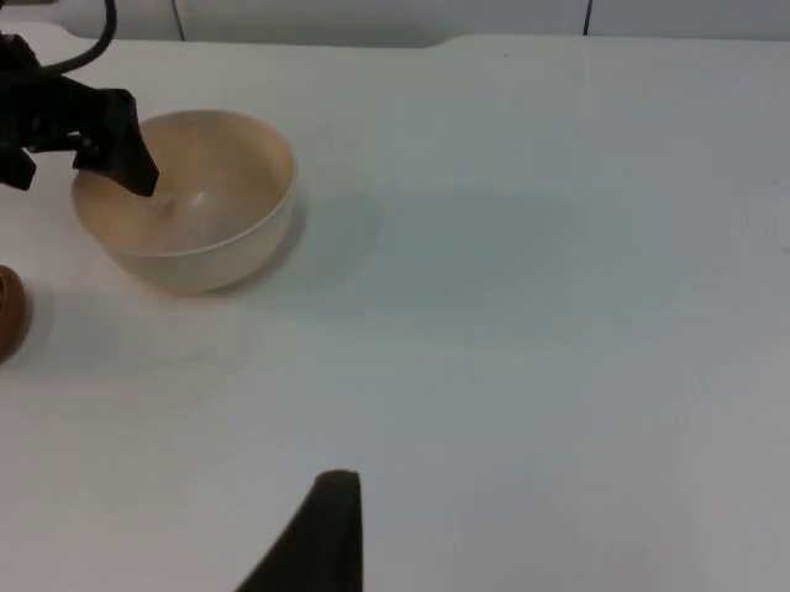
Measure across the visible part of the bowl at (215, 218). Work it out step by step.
Real span ~ 13.8 cm
Edge pixels: (117, 261), (278, 133)
Span in pixels = sqrt((278 - 117)**2 + (261 - 133)**2) = 206 px
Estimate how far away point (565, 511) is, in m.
0.41
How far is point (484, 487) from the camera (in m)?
0.42
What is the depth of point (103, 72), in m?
0.71
